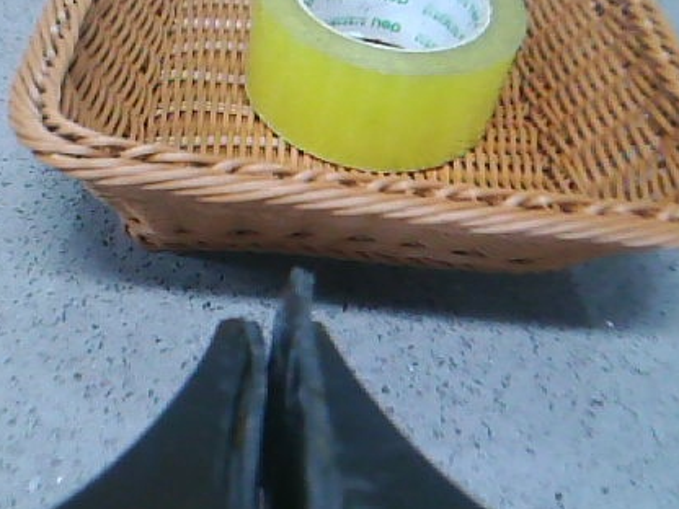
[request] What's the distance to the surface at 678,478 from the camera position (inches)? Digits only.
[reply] 10.5
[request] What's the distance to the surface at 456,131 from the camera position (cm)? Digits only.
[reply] 31.5
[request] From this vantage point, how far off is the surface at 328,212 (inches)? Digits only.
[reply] 9.4
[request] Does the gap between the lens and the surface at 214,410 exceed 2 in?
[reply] Yes.
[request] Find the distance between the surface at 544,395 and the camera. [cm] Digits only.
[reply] 28.0
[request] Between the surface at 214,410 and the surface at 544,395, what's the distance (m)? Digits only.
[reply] 0.209
